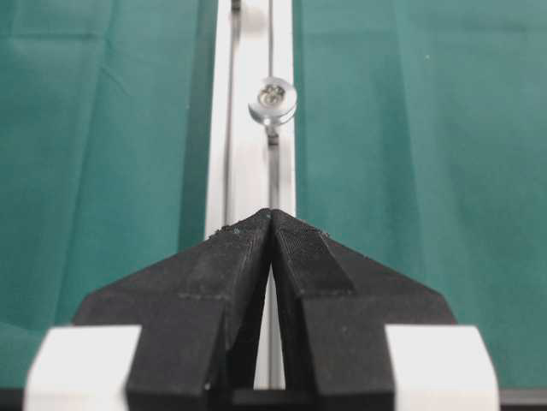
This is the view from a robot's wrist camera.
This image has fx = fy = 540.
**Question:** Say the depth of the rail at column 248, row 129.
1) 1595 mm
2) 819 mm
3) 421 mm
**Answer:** 3

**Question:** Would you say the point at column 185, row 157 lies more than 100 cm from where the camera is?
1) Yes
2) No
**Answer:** 2

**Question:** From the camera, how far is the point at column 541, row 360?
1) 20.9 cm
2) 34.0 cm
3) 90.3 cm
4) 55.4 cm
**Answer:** 2

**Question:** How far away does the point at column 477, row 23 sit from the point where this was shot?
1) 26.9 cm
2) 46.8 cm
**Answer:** 2

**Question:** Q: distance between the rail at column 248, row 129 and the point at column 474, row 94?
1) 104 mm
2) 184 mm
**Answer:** 2

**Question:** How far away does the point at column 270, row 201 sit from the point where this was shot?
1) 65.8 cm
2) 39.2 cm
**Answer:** 2

